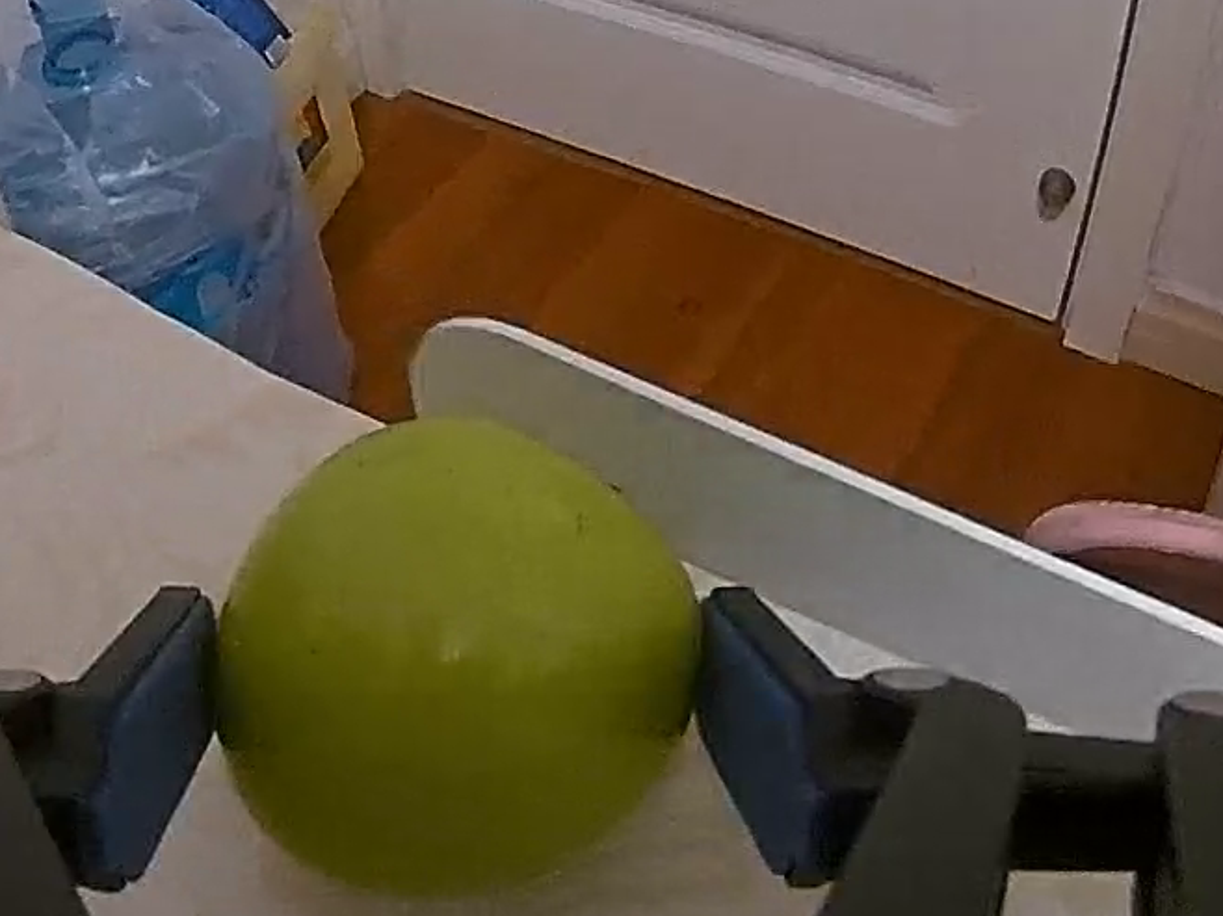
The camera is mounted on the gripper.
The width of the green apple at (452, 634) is 0.045 m.
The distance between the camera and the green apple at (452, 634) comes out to 0.120 m.
